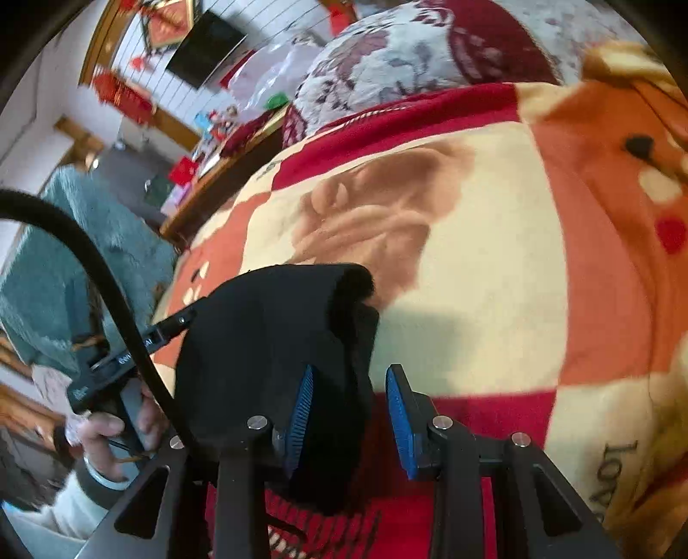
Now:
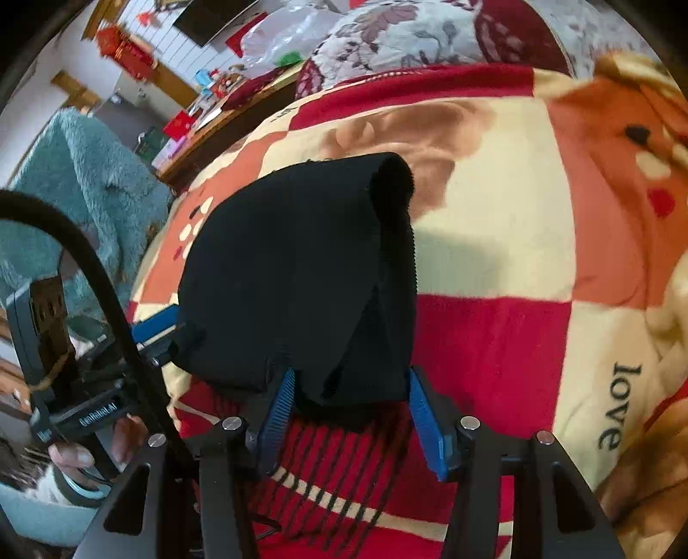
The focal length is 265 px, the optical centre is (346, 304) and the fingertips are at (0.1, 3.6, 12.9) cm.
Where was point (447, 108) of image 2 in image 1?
[422, 155]
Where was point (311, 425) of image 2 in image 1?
[296, 508]
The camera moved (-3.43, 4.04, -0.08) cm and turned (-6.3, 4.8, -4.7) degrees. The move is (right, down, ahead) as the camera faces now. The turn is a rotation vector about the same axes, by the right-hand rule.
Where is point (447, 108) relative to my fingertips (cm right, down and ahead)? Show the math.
In image 1: (422, 155)
Lens distortion: too large to triangulate
Depth by eye ≈ 18.1 cm
Right of the camera ≈ 9.4 cm
Down from the camera ≈ -18.1 cm
From the fingertips = (right, down, depth) - fingertips = (9.4, -18.1, 18.1) - (0.1, 3.6, 12.9) = (9.3, -21.7, 5.2) cm
Is that point where the fingertips would close? no
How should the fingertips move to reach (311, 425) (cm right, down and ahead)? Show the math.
In image 1: (296, 508)
Lens distortion: too large to triangulate
Depth by eye ≈ 15.1 cm
Right of the camera ≈ -2.1 cm
Down from the camera ≈ 7.5 cm
From the fingertips = (right, down, depth) - fingertips = (-2.1, 7.5, 15.1) - (0.1, 3.6, 12.9) = (-2.2, 3.9, 2.2) cm
Is that point where the fingertips would close? no
